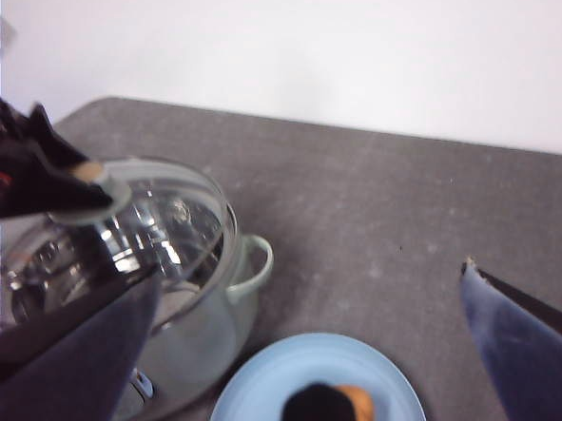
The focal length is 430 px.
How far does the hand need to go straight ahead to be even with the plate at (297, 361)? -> 24.3 centimetres.
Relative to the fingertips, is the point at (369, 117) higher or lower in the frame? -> Higher.
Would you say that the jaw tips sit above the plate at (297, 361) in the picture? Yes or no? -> Yes.
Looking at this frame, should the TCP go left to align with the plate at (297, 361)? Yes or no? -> Yes.
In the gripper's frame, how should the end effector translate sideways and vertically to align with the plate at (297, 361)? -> Left: 1.5 centimetres, down: 26.0 centimetres.
